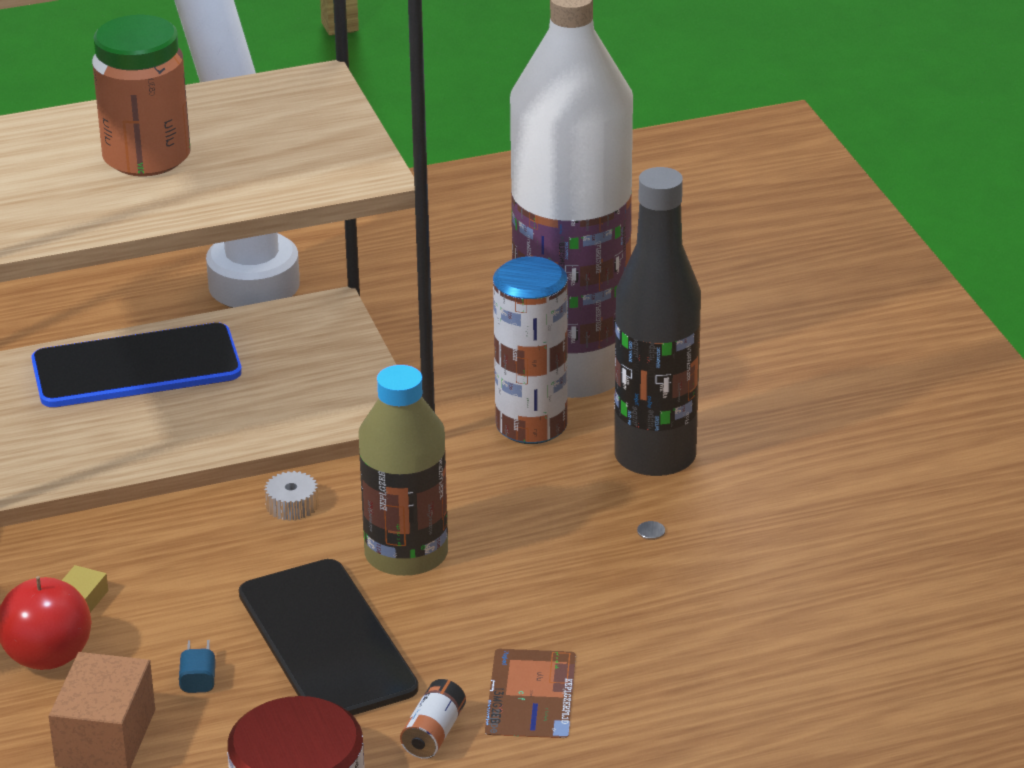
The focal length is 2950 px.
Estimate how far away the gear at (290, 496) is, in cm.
209.9
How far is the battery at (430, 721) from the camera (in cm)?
195.5
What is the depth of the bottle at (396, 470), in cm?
201.3
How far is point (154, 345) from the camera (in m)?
2.23
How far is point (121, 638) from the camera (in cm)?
197.9
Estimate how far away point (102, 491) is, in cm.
209.3
